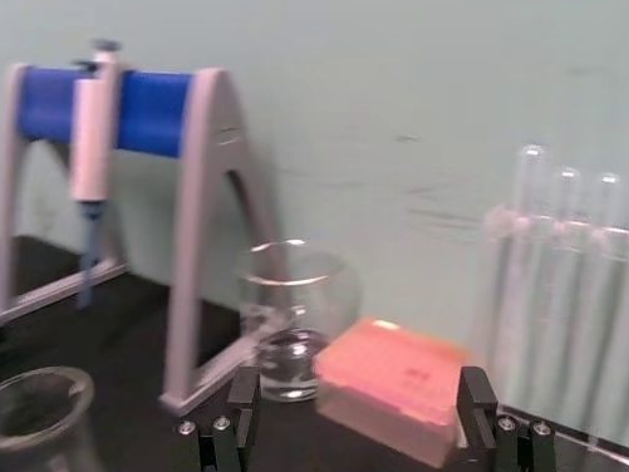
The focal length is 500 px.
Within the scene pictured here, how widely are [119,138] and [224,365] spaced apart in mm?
224

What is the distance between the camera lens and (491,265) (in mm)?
391

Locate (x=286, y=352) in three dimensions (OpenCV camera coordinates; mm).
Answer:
(-23, 96, 413)

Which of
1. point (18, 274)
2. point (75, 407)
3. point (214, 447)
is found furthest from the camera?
point (18, 274)

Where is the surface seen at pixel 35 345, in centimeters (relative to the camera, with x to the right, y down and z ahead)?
(-28.6, 11.3, 51.9)

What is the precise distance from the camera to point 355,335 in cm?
43.1

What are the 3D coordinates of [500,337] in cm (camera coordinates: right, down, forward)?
(15.3, 8.3, 40.2)

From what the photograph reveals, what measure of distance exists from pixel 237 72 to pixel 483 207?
0.878ft

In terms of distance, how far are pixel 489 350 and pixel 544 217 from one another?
0.446 ft

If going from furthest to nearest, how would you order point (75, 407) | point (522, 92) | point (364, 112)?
point (364, 112) > point (522, 92) > point (75, 407)

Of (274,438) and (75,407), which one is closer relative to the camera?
(75,407)

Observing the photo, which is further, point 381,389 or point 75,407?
point 381,389

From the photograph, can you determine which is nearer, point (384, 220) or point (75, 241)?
point (384, 220)

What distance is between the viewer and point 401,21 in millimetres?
373

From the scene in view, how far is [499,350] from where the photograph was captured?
0.404 meters

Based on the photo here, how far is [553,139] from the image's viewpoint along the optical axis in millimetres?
337

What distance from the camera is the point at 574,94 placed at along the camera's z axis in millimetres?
320

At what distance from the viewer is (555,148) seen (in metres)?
0.338

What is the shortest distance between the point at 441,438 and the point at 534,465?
0.797 ft

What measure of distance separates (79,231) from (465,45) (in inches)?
24.26

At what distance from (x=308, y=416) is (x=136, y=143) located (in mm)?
274

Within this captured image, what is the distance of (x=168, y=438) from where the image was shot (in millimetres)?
395

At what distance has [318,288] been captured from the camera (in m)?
0.395
